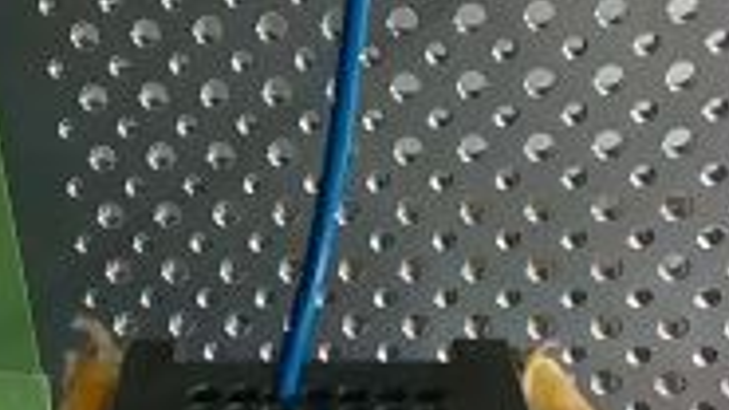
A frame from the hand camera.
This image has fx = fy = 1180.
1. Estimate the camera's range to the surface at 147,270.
Around 393 mm
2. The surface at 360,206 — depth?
Around 377 mm
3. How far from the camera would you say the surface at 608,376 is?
Around 391 mm
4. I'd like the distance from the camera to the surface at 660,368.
Around 385 mm
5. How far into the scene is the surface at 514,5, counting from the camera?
Around 351 mm
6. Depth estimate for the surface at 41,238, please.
Around 394 mm
